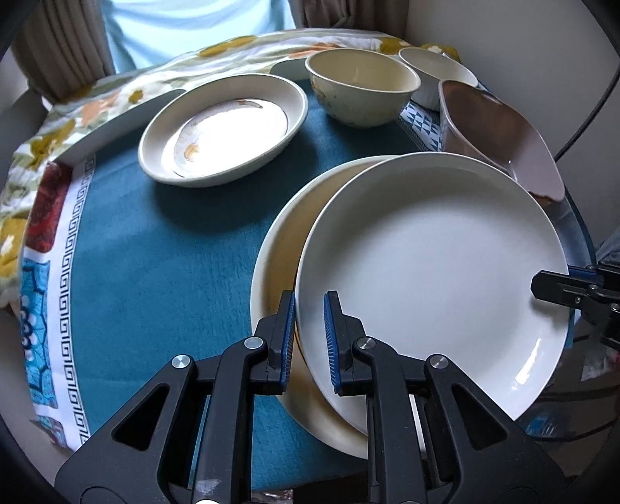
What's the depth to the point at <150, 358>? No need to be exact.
13 cm
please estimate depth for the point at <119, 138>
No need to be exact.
25 cm
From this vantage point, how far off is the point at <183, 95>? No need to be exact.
23 cm
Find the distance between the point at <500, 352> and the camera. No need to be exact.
11 cm
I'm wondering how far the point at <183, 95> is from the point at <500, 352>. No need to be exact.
40 cm
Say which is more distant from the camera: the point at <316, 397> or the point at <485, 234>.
The point at <485, 234>
